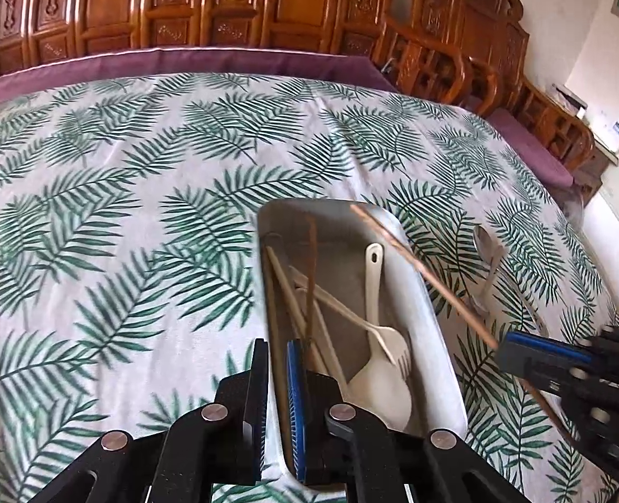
Prompt: the camera and the spot at pixel [97, 100] more than 300 mm apart?
Response: yes

Prompt: how much behind the white spoon at [375, 379] is the cloth-covered table at [67, 226]
Use mm.
Response: ~44 mm

Prompt: Seen from the camera, which is farther off, the spot at pixel [276, 68] or the white fork at [384, 331]?
Response: the spot at pixel [276, 68]

Prompt: When you look at this picture and think about how far things are from the camera, which would you say is nearer, the spot at pixel [122, 444] or the spot at pixel [113, 315]?
Response: the spot at pixel [122, 444]

Prompt: I'd like the distance from the camera to the metal tray at [429, 316]. Use mm.
Response: ~221 mm

Prompt: Between the spot at pixel [329, 191] and the spot at pixel [350, 375], which is further from where the shot was taken?
Response: the spot at pixel [329, 191]

